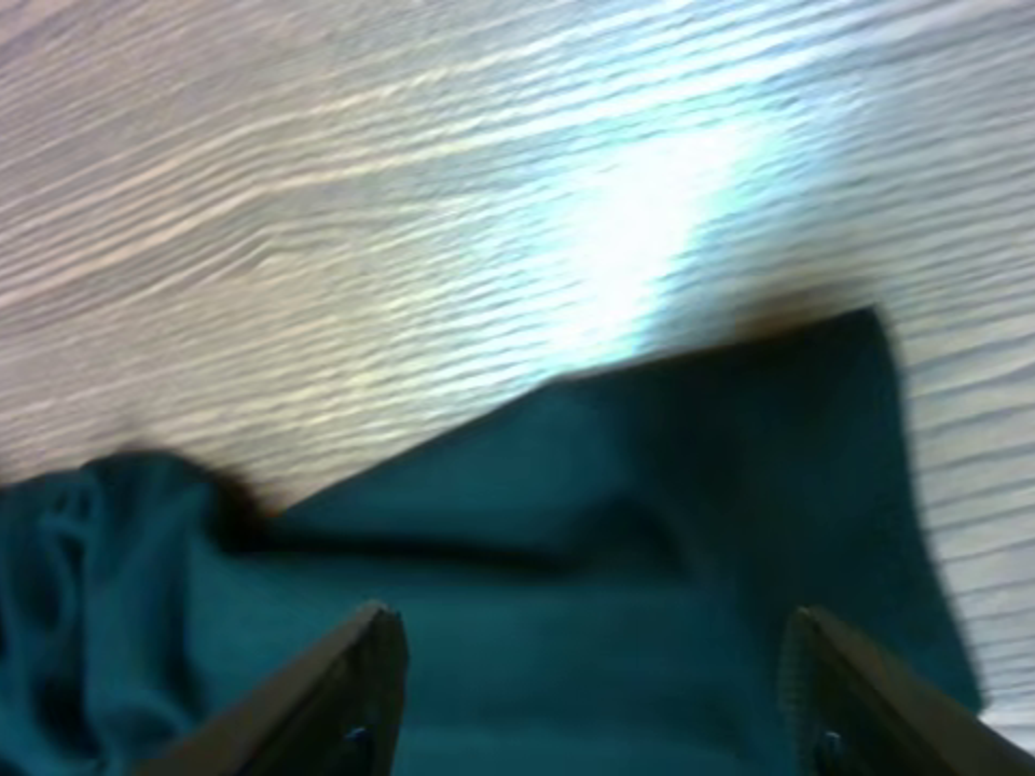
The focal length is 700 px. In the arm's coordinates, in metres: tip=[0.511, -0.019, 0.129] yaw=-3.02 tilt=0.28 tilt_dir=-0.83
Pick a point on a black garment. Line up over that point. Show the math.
Black garment: pixel (594, 542)
Spot straight below the gripper: (663, 415)
Offset right in the picture ≈ -0.023 m
Offset up in the picture ≈ -0.046 m
Picture right, in the arm's axes = (cos(yaw), sin(yaw)) = (cos(-3.02), sin(-3.02)) = (-0.993, -0.121)
Picture up, in the arm's axes = (-sin(yaw), cos(yaw)) = (0.121, -0.993)
Move = offset right · picture right + offset up · picture up = -0.023 · (-0.993, -0.121) + (-0.046) · (0.121, -0.993) = (0.017, 0.048) m
New position = tip + move = (0.511, -0.019) + (0.017, 0.048) = (0.528, 0.029) m
Distance to move = √(0.017² + 0.048²) = 0.051 m
Lined up to begin with (within 0.02 m)? 0.051 ≥ 0.02, so no
